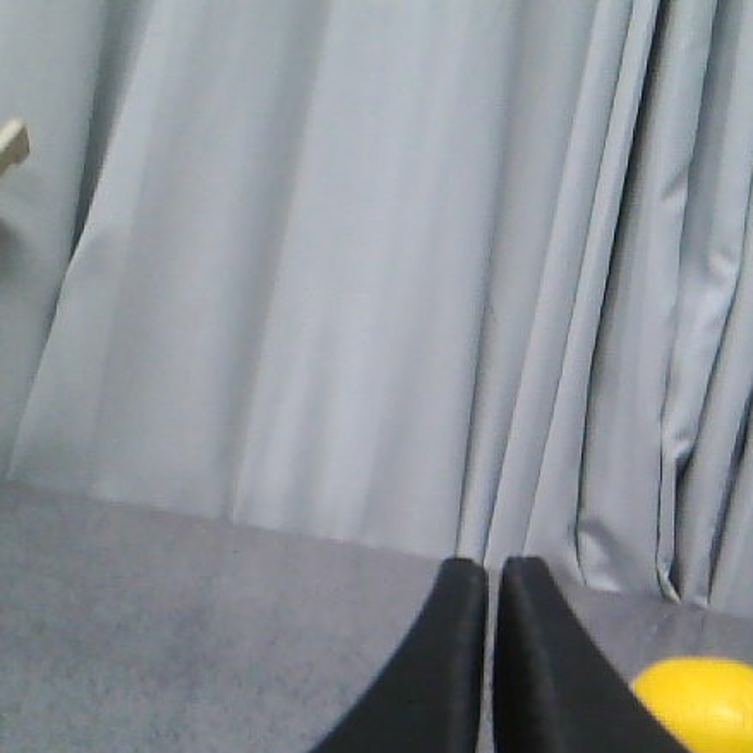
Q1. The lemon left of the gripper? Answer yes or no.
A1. No.

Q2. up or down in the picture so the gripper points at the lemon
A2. Down.

